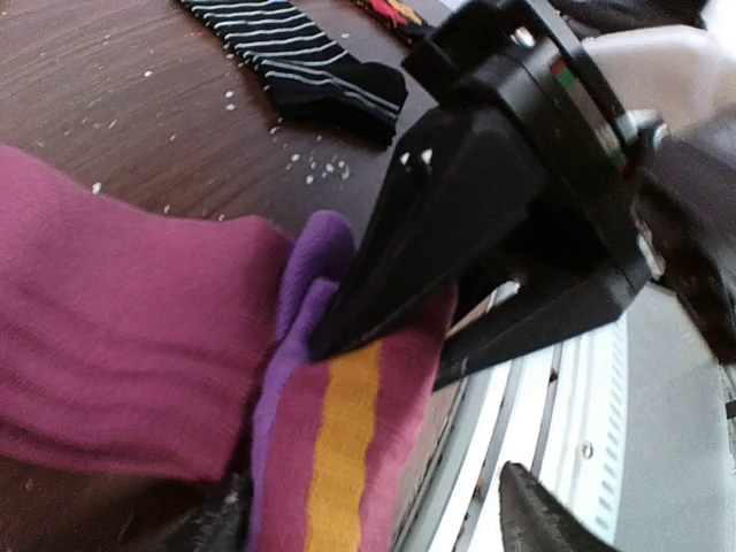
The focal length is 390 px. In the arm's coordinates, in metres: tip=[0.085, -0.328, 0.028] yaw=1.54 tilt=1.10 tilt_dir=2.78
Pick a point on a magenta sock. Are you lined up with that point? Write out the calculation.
Magenta sock: at (136, 315)
Spot straight below the gripper: (345, 487)
Gap right in the picture ≈ -0.070 m
Gap up in the picture ≈ 0.036 m
Picture right, in the arm's axes = (cos(yaw), sin(yaw)) = (cos(1.54), sin(1.54)) = (0.031, 1.000)
Picture up, in the arm's axes = (-sin(yaw), cos(yaw)) = (-1.000, 0.031)
Move = gap right · picture right + gap up · picture up = -0.070 · (0.031, 1.000) + 0.036 · (-1.000, 0.031) = (-0.038, -0.069) m
Goal = tip + move = (0.085, -0.328) + (-0.038, -0.069) = (0.047, -0.397) m
Length of the move = √((-0.038)² + (-0.069)²) = 0.079 m
Lined up (within 0.02 m)? 0.079 ≥ 0.02, so no
